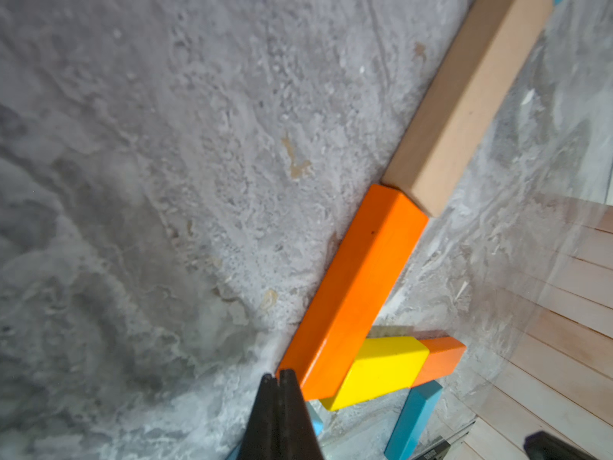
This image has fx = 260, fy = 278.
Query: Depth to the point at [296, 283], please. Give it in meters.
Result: It's 0.101 m away.
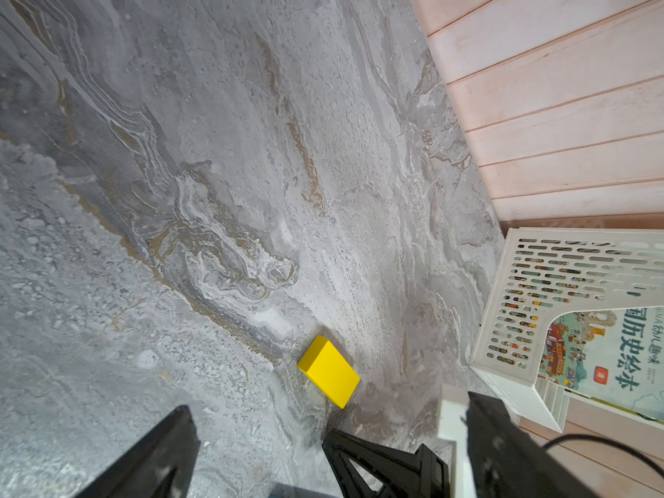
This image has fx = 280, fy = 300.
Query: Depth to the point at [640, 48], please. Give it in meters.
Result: It's 0.267 m away.
